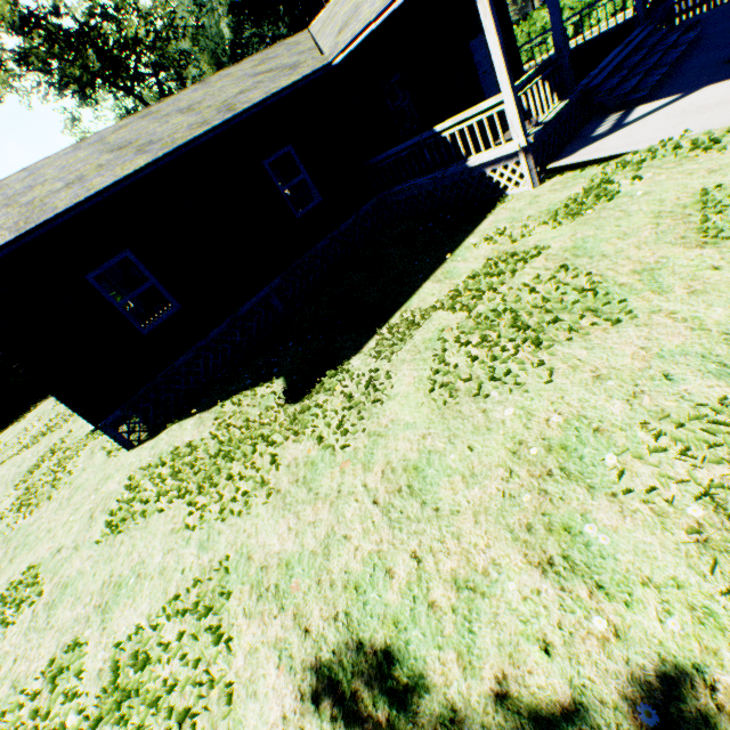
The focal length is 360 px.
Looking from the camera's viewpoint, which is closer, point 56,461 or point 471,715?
point 471,715

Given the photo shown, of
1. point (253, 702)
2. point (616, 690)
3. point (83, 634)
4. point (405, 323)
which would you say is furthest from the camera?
point (405, 323)

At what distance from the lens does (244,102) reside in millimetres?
8305

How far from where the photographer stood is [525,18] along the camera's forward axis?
44344 millimetres

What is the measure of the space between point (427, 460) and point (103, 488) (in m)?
7.25

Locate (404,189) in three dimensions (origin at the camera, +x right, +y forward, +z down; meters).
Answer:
(1.15, 10.71, -5.14)

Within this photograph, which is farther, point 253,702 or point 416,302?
point 416,302

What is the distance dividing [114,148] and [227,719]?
11.1 metres

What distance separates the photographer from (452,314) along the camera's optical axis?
580cm

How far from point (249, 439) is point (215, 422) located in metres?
1.61

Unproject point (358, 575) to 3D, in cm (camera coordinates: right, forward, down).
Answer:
(-6, 325, 187)

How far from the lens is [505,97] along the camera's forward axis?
748cm

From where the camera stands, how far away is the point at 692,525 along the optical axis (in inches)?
92.0

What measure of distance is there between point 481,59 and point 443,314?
45.2 ft

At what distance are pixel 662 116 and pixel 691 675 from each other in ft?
31.7

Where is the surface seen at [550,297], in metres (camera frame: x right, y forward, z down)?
(2.36, 4.66, -0.87)

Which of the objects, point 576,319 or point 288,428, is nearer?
point 576,319

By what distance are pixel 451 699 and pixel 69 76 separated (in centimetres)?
4270

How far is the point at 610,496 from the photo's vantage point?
2756 mm

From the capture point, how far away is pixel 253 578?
12.5 feet

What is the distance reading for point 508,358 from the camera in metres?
4.23

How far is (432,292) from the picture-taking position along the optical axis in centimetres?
711

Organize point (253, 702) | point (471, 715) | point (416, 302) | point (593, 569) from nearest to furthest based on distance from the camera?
point (471, 715) → point (593, 569) → point (253, 702) → point (416, 302)
